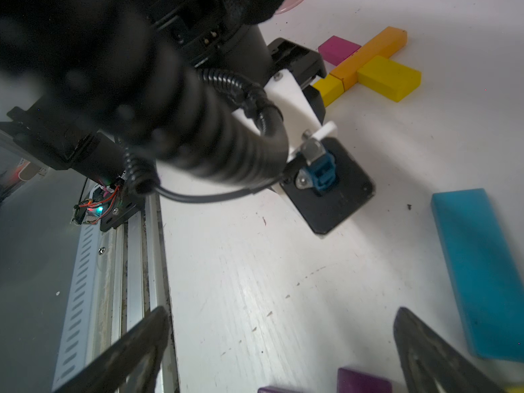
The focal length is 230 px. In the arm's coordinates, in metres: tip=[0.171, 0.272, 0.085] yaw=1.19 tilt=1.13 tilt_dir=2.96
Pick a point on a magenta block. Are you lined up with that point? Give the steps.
Magenta block: at (348, 379)
Spot straight below the gripper: (321, 337)
Error right in the image ≈ 0.015 m
Error up in the image ≈ -0.021 m
Image right, in the arm's axes = (cos(yaw), sin(yaw)) = (cos(1.19), sin(1.19)) = (0.372, 0.928)
Image up, in the arm's axes = (-sin(yaw), cos(yaw)) = (-0.928, 0.372)
Move = error right · image right + error up · image up = 0.015 · (0.372, 0.928) + (-0.021) · (-0.928, 0.372) = (0.025, 0.006) m
New position = tip + move = (0.171, 0.272) + (0.025, 0.006) = (0.196, 0.278) m
Length of the move = √(0.025² + 0.006²) = 0.026 m
Lined up (within 0.02 m)? 0.026 ≥ 0.02, so no
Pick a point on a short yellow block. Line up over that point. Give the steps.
Short yellow block: at (391, 78)
Spot straight below the gripper: (321, 337)
Error right in the image ≈ 0.101 m
Error up in the image ≈ 0.208 m
Image right, in the arm's axes = (cos(yaw), sin(yaw)) = (cos(1.19), sin(1.19)) = (0.372, 0.928)
Image up, in the arm's axes = (-sin(yaw), cos(yaw)) = (-0.928, 0.372)
Move = error right · image right + error up · image up = 0.101 · (0.372, 0.928) + 0.208 · (-0.928, 0.372) = (-0.155, 0.171) m
New position = tip + move = (0.171, 0.272) + (-0.155, 0.171) = (0.016, 0.443) m
Length of the move = √((-0.155)² + 0.171²) = 0.231 m
Lined up before the move (within 0.02 m)? 0.231 ≥ 0.02, so no
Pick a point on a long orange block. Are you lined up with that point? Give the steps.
Long orange block: at (386, 43)
Spot straight below the gripper: (321, 337)
Error right in the image ≈ 0.112 m
Error up in the image ≈ 0.268 m
Image right, in the arm's axes = (cos(yaw), sin(yaw)) = (cos(1.19), sin(1.19)) = (0.372, 0.928)
Image up, in the arm's axes = (-sin(yaw), cos(yaw)) = (-0.928, 0.372)
Move = error right · image right + error up · image up = 0.112 · (0.372, 0.928) + 0.268 · (-0.928, 0.372) = (-0.207, 0.204) m
New position = tip + move = (0.171, 0.272) + (-0.207, 0.204) = (-0.036, 0.476) m
Length of the move = √((-0.207)² + 0.204²) = 0.291 m
Lined up (within 0.02 m)? 0.291 ≥ 0.02, so no
